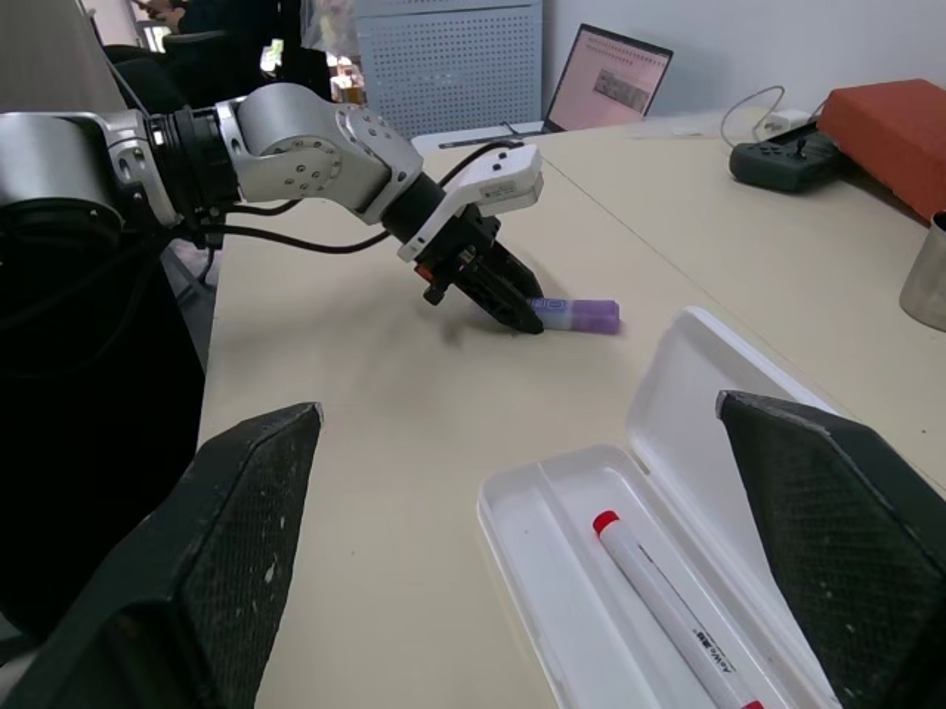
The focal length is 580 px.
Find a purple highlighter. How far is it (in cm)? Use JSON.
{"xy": [580, 316], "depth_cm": 44.0}
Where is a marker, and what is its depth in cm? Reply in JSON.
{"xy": [711, 665], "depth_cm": 24.0}
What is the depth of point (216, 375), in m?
0.41
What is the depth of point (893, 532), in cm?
6.2
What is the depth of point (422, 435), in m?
0.36
